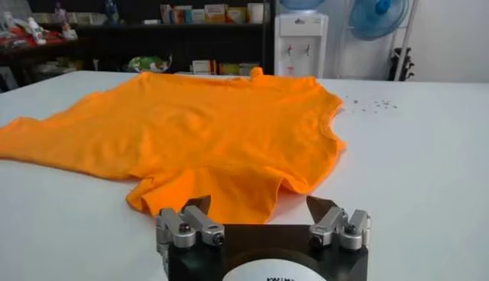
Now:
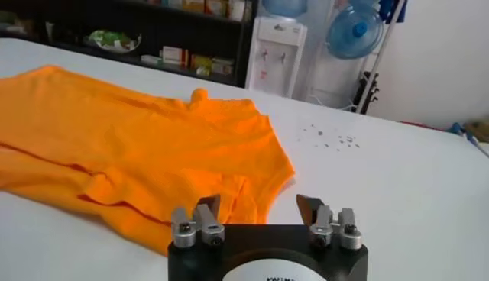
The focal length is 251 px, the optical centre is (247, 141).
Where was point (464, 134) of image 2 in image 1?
out of view
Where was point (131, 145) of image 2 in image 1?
[192, 130]
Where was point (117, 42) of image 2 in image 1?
[152, 65]
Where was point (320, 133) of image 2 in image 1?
[356, 101]
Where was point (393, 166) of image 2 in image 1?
[435, 119]
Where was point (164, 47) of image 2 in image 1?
[193, 62]
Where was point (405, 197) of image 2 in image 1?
[450, 141]
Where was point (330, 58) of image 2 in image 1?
[356, 42]
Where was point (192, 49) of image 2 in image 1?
[219, 59]
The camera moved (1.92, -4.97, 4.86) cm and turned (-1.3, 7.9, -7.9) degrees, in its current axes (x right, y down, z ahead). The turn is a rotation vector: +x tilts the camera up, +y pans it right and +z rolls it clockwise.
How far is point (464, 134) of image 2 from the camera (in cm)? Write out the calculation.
Same point in image 1: out of view, so can't triangulate
Depth ≈ 160.9 cm
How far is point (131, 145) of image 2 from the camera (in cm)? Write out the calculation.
Same point in image 1: (192, 130)
Lens distortion: small
Without the rotation = (192, 130) rotated by (1.3, -7.9, 7.9) degrees = (157, 114)
Parallax in y = 114 - 145 = -31 px
Pixels from centre = 114 - 141 = -27 px
Depth = (focal length × move down - pixels from centre × move ahead) / parallax = (251 × (-4.97) - (-27) × 4.86) / (-31) = (-1247.47 - (-131.22)) / (-31) = -1116.25 / (-31) = 36.0 cm
